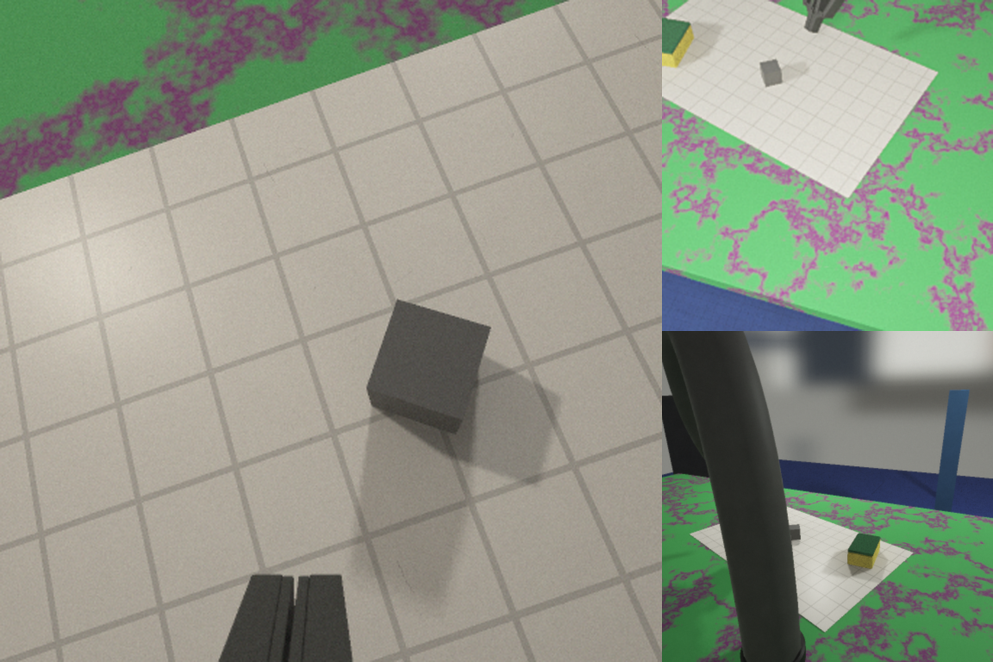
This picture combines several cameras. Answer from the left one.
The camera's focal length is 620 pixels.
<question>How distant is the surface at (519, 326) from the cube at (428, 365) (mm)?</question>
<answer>roughly 51 mm</answer>
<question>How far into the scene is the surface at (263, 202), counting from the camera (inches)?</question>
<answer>roughly 9.9 in</answer>
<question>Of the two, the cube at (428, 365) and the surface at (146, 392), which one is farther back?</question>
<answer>the surface at (146, 392)</answer>
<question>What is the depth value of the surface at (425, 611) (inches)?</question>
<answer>roughly 7.8 in</answer>
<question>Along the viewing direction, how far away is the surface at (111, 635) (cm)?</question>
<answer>roughly 20.8 cm</answer>
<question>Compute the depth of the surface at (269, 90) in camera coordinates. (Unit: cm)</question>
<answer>roughly 26.8 cm</answer>
